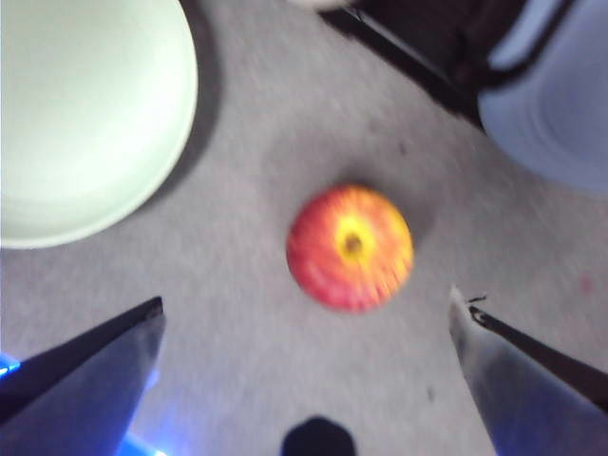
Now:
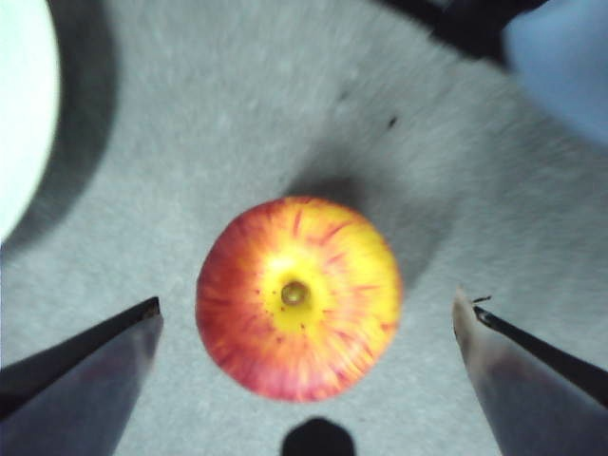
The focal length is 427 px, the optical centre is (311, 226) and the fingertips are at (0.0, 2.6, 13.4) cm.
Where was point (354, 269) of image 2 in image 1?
[390, 231]
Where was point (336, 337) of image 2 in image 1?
[378, 269]
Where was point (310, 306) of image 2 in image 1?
[363, 251]
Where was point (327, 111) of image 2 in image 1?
[362, 138]
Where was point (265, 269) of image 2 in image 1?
[340, 227]
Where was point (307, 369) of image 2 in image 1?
[360, 287]
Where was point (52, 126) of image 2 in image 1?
[192, 115]
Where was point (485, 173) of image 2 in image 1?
[458, 188]
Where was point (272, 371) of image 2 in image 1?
[340, 288]
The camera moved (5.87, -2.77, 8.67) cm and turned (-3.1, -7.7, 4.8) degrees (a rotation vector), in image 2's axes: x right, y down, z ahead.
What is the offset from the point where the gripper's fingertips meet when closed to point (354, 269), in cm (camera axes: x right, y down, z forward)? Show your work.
Match in image 1: (390, 231)
Lens distortion: small
Without the rotation = (390, 231) rotated by (3.1, 7.7, -4.8) degrees = (450, 198)
Disparity in x = 450 − 354 = 96 px
Pixels from centre = 450 − 311 = 139 px
Depth = (focal length × move right − pixels from centre × move ahead) / disparity = (427 × 5.87 − 139 × 8.67) / 96 = (2506.49 − 1205.13) / 96 = 1301.36 / 96 = 13.6 cm
Right of the camera = (x − centre x) × depth / focal length = (354 − 311) × 13.6 / 427 = 1.4 cm
Down from the camera = (y − centre y) × depth / focal length = (269 − 226) × 13.6 / 427 = 1.4 cm
Offset = (right, down, depth) − fingertips = (1.4, 1.4, 13.6) − (0.0, 2.6, 13.4) = (1.4, -1.2, 0.2) cm
Would the fingertips close on that exact spot? maybe
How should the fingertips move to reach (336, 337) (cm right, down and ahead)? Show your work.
Match in image 1: (378, 269)
Lens distortion: small
Without the rotation = (378, 269) rotated by (3.1, 7.7, -4.8) degrees = (441, 238)
Disparity in x = 441 − 336 = 105 px
Pixels from centre = 441 − 311 = 130 px
Depth = (focal length × move right − pixels from centre × move ahead) / disparity = (427 × 5.87 − 130 × 8.67) / 105 = (2506.49 − 1127.1) / 105 = 1379.39 / 105 = 13.1 cm
Right of the camera = (x − centre x) × depth / focal length = (336 − 311) × 13.1 / 427 = 0.8 cm
Down from the camera = (y − centre y) × depth / focal length = (337 − 226) × 13.1 / 427 = 3.4 cm
Offset = (right, down, depth) − fingertips = (0.8, 3.4, 13.1) − (0.0, 2.6, 13.4) = (0.8, 0.8, -0.3) cm
Would the fingertips close on that exact spot? yes
